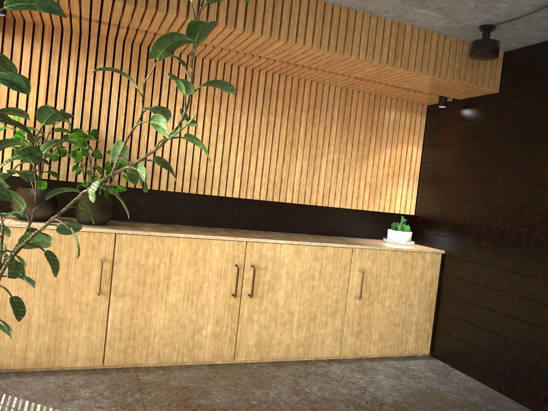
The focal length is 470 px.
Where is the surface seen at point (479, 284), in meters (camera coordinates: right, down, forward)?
(2.21, 0.85, 5.10)

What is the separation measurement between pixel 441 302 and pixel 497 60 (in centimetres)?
276

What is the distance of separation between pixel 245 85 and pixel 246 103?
0.61 feet

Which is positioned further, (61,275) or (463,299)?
(463,299)

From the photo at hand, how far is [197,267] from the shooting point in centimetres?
452

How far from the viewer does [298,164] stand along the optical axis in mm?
5495

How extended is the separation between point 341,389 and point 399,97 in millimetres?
3474

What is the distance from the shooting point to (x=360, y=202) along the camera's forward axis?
5845 mm

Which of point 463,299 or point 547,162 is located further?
point 463,299

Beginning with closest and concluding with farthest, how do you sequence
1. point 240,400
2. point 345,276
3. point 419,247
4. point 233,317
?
point 240,400, point 233,317, point 345,276, point 419,247

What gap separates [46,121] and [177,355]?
269 cm

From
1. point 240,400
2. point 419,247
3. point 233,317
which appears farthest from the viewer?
point 419,247

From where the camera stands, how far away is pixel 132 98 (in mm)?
4766

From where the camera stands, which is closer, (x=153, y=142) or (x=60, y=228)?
(x=60, y=228)

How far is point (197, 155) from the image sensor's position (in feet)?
16.6

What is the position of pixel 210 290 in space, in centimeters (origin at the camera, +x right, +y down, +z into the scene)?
(-62, 82, 458)

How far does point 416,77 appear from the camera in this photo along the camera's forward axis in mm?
4810

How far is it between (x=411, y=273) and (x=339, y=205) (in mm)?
1148

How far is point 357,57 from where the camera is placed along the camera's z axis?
439 cm

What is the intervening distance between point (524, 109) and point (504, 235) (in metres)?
1.28

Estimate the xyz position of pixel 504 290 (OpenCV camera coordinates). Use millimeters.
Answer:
(2324, 861, 4787)

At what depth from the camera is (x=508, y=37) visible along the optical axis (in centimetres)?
463

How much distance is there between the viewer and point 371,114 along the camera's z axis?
19.1ft
